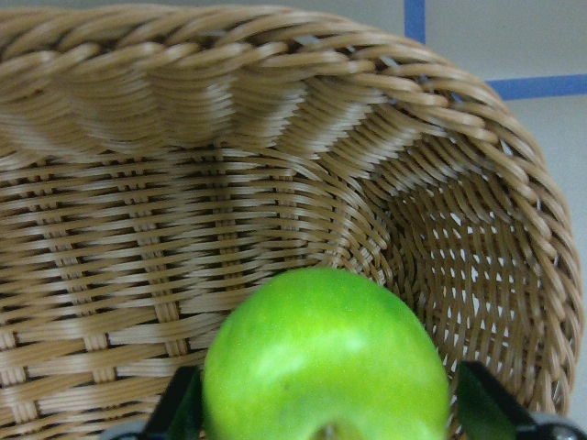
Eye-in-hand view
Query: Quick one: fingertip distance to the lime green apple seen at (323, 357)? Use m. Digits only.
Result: 0.035
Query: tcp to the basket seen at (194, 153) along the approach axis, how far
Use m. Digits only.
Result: 0.021
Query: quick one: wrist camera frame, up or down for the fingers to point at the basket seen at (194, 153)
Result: up
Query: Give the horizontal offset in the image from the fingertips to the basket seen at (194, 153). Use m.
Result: left: 0.052
